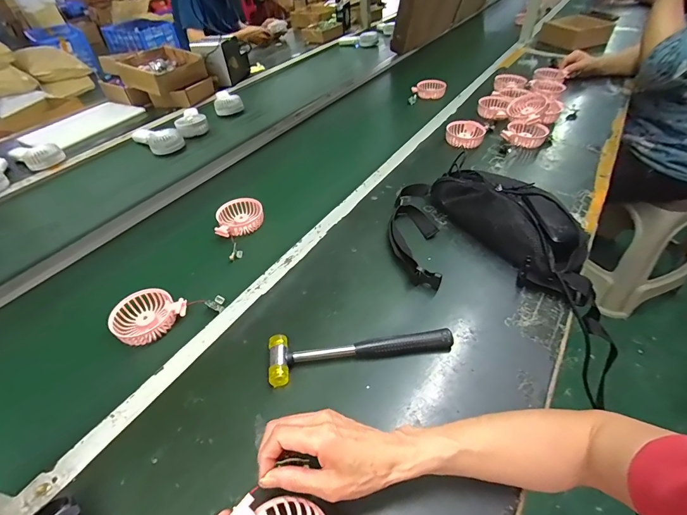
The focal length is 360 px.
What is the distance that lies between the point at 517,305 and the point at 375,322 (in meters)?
0.211

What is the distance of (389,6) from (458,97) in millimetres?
1541

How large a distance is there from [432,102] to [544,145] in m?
0.399

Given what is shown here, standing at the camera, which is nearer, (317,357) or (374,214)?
(317,357)

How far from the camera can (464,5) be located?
5.059ft

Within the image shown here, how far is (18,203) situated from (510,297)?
1087mm

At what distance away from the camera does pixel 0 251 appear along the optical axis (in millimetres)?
756

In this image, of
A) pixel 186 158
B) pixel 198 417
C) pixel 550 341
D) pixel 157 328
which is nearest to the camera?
pixel 198 417

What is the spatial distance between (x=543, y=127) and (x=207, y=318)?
0.848 meters

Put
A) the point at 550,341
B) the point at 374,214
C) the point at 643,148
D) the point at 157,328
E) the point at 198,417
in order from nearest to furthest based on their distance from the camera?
the point at 198,417 → the point at 550,341 → the point at 157,328 → the point at 374,214 → the point at 643,148

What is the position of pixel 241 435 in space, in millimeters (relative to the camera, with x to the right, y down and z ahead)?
(-115, 201, 402)

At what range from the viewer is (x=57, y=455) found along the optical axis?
1.352ft

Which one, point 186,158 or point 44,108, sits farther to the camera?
point 44,108

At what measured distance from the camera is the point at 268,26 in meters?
1.652

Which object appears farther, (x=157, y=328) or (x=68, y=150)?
(x=68, y=150)

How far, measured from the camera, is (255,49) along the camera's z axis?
1.639 m

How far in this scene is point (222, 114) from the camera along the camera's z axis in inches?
44.06

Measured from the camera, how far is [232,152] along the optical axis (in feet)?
3.342

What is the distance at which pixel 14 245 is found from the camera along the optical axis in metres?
0.769

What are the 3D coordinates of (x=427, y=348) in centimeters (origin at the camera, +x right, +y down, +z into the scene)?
(11.1, 12.0, 46.8)

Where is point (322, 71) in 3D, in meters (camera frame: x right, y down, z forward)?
(-0.101, -0.889, 1.705)

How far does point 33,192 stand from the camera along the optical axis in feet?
2.855

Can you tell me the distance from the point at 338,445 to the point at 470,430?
13.4 centimetres
